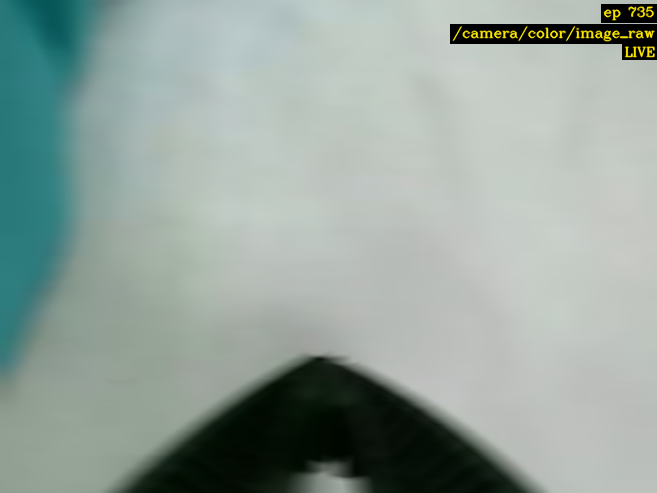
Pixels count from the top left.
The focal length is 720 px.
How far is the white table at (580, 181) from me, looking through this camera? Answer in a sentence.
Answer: The estimated depth of the white table at (580, 181) from the camera is 13.5 cm.
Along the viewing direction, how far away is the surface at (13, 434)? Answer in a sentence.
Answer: The distance between the lens and the surface at (13, 434) is 15.2 cm.
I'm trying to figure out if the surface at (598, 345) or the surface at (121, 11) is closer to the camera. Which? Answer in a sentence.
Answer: Of the surface at (598, 345) and the surface at (121, 11), the camera is closer to the surface at (598, 345).
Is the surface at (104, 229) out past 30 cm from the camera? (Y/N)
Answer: N
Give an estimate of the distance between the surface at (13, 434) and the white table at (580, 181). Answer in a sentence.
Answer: The direct distance between the surface at (13, 434) and the white table at (580, 181) works out to 12.5 cm.
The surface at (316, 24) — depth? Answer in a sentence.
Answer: The estimated depth of the surface at (316, 24) from the camera is 14.9 cm.
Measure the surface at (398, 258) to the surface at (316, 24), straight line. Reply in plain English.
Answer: Straight-line distance, the surface at (398, 258) to the surface at (316, 24): 5.1 cm.
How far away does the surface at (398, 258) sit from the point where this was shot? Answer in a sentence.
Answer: In this image, the depth of the surface at (398, 258) is roughly 14.0 cm.
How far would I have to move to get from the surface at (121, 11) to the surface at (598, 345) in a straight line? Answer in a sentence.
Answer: A string stretched from the surface at (121, 11) to the surface at (598, 345) would measure 12.0 cm.
